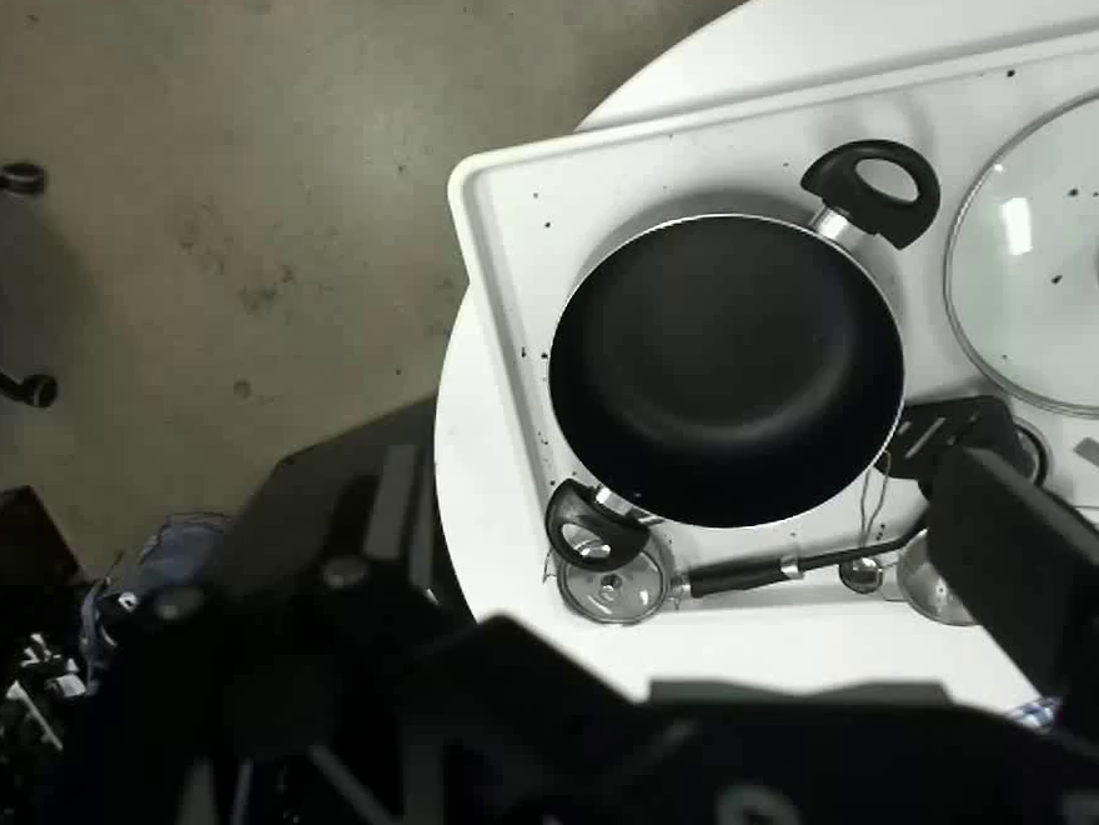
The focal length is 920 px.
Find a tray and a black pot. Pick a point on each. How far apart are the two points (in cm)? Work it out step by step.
Tray: pixel (500, 263), depth ~ 76.7 cm
Black pot: pixel (722, 375), depth ~ 75.9 cm
Offset across the image ~ 20.7 cm
Depth offset = 76.7 - 75.9 = 0.8 cm
Total distance = sqrt(offset across the image**2 + depth offset**2) = sqrt(20.7**2 + 0.8**2) = 20.7 cm
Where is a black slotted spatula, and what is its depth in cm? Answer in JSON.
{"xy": [973, 419], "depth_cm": 69.7}
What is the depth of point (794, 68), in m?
0.66
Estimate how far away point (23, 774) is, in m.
1.98
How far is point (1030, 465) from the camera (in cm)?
73.9
